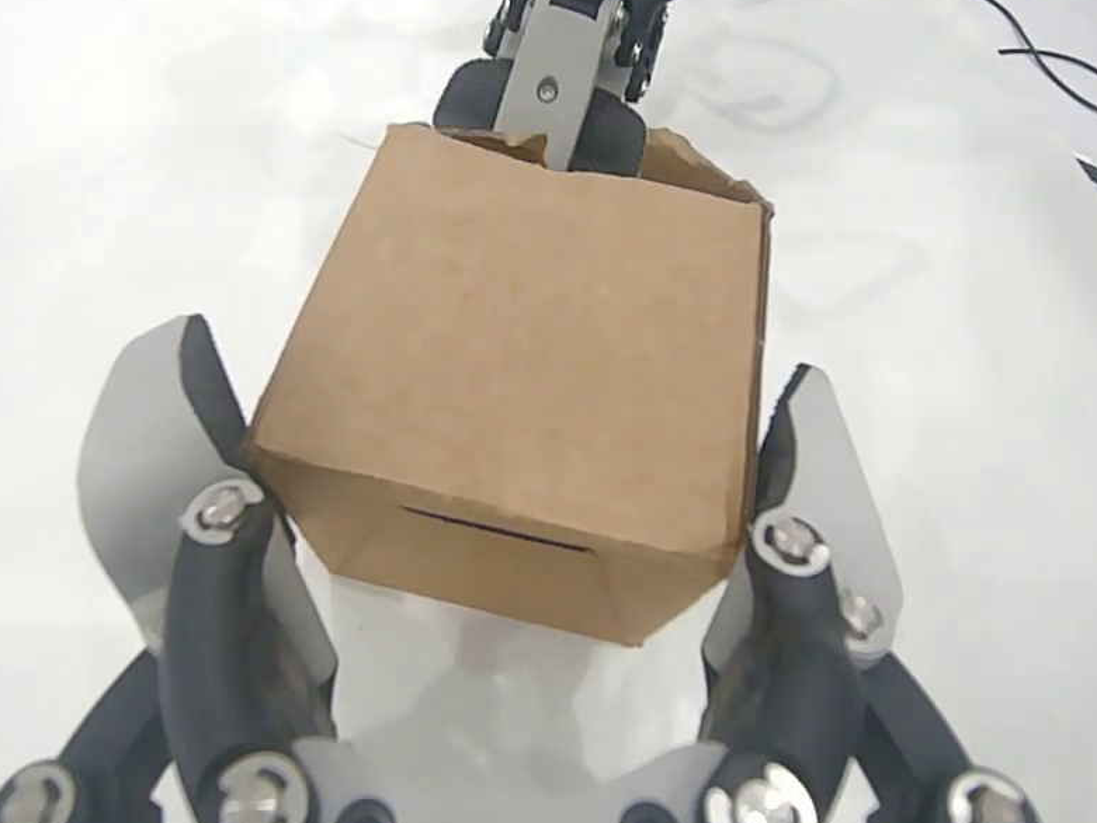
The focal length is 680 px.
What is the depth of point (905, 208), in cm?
25.6
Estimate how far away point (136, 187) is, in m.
0.238
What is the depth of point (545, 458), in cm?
10.1
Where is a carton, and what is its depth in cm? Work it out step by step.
Pixel: (526, 368)
Endpoints: (303, 305), (758, 417)
Size in pixels = sqrt((758 - 303)^2 + (417 - 305)^2) = 469 px
True size ≈ 7.7 cm
Distance from the camera = focal length * true size / size in pixels = 680 * 7.7 / 469 = 11.2 cm
